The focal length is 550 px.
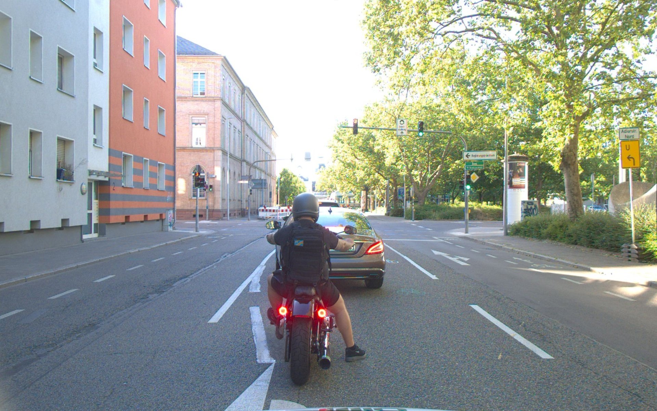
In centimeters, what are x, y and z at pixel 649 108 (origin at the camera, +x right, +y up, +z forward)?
(1197, 340, 2095)

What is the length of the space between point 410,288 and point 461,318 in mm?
2480

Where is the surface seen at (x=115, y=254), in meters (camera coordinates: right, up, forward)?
(-6.53, -1.51, 16.51)

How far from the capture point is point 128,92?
2441 cm

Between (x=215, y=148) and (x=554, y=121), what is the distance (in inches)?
1341

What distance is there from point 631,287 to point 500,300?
12.2 feet

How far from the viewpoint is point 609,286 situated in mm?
11085

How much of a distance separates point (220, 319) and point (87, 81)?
50.1ft

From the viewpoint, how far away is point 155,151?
90.6 ft

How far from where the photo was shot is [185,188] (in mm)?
48071

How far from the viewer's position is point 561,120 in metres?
20.1

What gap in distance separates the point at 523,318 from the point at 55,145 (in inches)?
597

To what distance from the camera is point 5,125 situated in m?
14.8

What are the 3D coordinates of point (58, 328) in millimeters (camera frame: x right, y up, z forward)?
(-3525, -1541, 7062)

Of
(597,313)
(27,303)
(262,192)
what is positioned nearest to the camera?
(597,313)

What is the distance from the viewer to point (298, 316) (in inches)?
174

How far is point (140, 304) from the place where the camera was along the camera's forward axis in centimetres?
866

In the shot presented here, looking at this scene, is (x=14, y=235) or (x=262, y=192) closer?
(x=14, y=235)

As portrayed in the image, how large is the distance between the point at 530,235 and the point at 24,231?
19273 millimetres

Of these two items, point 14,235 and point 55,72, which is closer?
point 14,235

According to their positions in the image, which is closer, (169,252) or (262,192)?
(169,252)

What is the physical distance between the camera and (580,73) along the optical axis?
21.0m

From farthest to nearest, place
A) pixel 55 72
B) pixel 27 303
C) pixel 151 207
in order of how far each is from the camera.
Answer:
pixel 151 207, pixel 55 72, pixel 27 303
